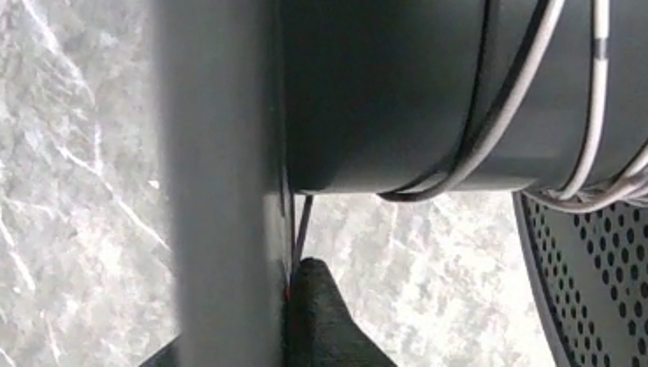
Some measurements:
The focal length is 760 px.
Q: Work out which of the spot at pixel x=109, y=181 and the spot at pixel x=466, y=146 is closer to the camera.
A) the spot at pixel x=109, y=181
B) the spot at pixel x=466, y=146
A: B
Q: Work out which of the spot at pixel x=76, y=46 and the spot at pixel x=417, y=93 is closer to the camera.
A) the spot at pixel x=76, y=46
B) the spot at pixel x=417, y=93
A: B
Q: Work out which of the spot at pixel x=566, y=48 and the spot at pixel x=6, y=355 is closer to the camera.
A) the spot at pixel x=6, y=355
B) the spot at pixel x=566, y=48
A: B
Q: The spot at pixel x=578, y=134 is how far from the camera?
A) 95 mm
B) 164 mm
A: A
